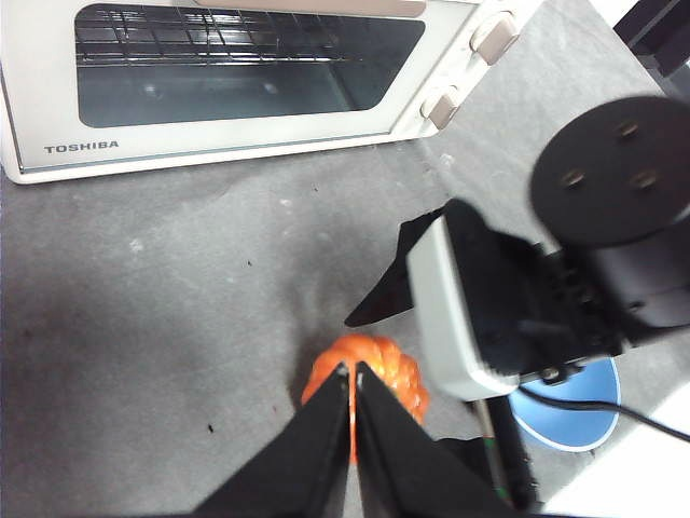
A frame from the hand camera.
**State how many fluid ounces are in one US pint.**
16 fluid ounces

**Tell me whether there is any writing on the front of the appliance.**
Yes, there is writing on the front of the appliance.

**Give the depth of point [382, 439] relative to the camera. Report lengths in inches.**
3.2

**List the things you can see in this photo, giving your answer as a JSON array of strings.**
["toaster oven", "orange bumpy object", "blue round dish", "black gripper", "black cable", "gray surface"]

**In this picture, how far from the camera is the point @ [216, 137] in inches?**
14.0

**Estimate how far from the lens point [168, 353] is. Report lengths in inches.**
12.7

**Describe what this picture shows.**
A black robotic gripper is over a gray surface with a bumpy orange object beneath it, a white toaster oven nearby and a blue round dish off to the side.

